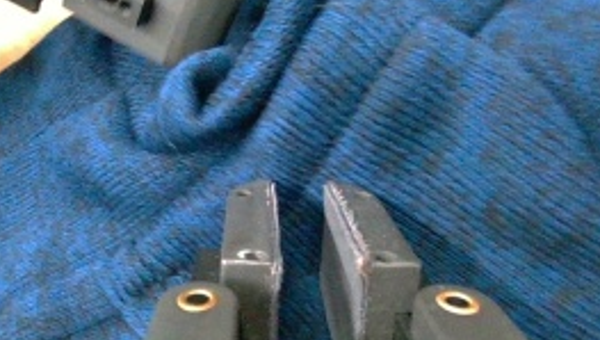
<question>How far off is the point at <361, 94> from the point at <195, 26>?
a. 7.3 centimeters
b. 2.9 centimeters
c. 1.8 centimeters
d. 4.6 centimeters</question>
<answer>d. 4.6 centimeters</answer>
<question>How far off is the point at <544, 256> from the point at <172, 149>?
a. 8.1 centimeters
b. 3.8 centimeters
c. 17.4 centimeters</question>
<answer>a. 8.1 centimeters</answer>
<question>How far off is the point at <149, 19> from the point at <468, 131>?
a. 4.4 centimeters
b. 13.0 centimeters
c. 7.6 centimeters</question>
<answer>c. 7.6 centimeters</answer>
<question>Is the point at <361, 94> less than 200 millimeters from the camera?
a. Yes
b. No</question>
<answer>a. Yes</answer>
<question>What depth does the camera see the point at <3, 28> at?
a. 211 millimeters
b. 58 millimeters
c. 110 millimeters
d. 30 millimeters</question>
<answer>a. 211 millimeters</answer>
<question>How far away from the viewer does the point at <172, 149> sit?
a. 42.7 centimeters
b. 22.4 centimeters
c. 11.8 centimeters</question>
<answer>c. 11.8 centimeters</answer>
